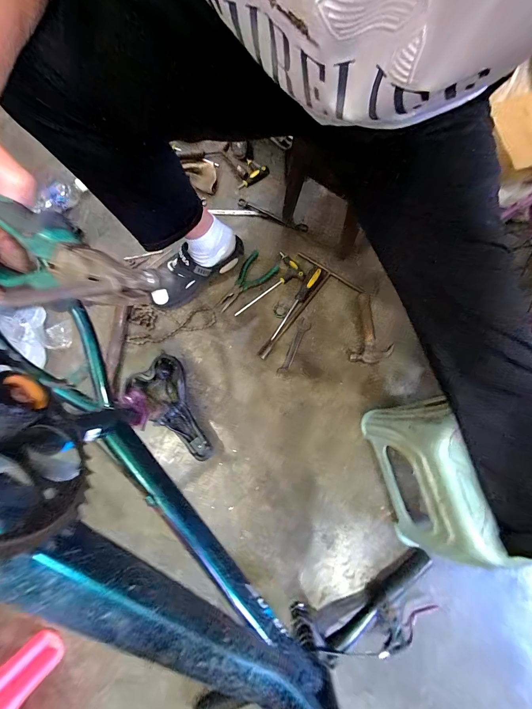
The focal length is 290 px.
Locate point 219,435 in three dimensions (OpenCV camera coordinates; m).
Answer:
(-0.107, 0.186, 0.657)

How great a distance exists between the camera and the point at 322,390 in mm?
679

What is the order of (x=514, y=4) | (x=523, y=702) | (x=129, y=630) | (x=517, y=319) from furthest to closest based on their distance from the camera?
1. (x=523, y=702)
2. (x=517, y=319)
3. (x=129, y=630)
4. (x=514, y=4)

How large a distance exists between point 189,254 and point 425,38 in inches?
23.01

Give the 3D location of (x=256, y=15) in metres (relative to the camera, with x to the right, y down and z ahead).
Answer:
(-0.006, -0.223, 0.188)

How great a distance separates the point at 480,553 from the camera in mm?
401

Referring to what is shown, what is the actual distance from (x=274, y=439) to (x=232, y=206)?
66.4 cm

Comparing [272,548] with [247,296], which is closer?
[272,548]

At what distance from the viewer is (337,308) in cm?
72.4

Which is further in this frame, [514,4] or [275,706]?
[275,706]

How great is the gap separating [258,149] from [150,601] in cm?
97.9

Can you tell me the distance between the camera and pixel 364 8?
0.148 metres

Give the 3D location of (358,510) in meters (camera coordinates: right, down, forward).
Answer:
(0.200, 0.337, 0.615)

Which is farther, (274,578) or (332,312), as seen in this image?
(332,312)

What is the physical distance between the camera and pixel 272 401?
26.35 inches

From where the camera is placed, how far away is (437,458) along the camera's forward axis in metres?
0.437

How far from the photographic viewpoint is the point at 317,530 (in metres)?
0.611

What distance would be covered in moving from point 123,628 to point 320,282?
2.279ft

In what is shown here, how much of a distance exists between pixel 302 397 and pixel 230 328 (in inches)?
9.80

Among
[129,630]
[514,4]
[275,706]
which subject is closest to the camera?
[514,4]

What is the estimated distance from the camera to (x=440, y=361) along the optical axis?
43.5 centimetres

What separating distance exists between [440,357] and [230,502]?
19.82 inches

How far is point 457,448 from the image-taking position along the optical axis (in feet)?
1.419
